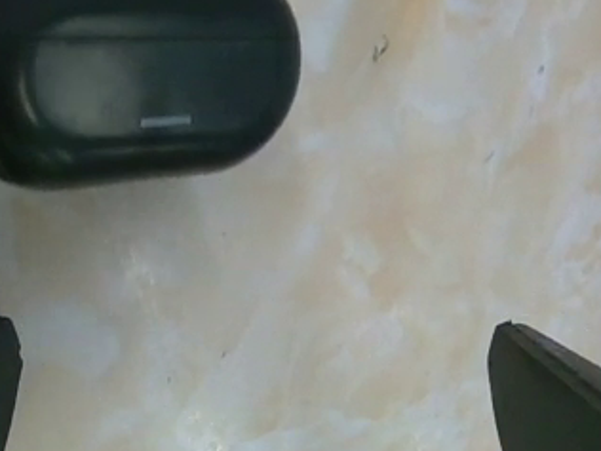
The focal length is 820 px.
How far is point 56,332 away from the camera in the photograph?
0.158 m

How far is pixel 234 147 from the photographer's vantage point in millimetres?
147

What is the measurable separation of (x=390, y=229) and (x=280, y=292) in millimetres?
37

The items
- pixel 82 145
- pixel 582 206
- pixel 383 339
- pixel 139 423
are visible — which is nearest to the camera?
pixel 82 145

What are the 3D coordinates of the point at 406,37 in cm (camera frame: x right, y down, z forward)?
(2.5, -4.5, 19.9)

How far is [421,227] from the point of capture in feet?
0.729

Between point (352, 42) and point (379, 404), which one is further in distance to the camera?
point (379, 404)

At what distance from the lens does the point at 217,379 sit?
19.0 centimetres

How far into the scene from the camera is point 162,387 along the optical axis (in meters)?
0.180

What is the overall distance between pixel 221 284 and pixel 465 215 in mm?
83

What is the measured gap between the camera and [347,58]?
188 mm

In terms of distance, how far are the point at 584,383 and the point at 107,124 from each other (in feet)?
0.260

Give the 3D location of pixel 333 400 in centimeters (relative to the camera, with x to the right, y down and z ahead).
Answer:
(0.8, 4.7, 21.9)

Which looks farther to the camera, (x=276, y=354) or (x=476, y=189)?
(x=476, y=189)

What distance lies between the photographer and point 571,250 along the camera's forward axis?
276 mm

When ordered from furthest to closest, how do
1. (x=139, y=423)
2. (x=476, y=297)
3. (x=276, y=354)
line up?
(x=476, y=297), (x=276, y=354), (x=139, y=423)

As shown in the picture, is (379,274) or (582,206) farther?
(582,206)

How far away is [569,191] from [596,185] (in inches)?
0.60

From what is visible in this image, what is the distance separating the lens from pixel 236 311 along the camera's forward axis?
188mm

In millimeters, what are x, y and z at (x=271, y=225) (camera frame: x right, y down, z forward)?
(-7, 0, 187)

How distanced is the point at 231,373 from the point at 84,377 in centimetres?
3.9

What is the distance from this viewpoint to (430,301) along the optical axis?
0.234 m
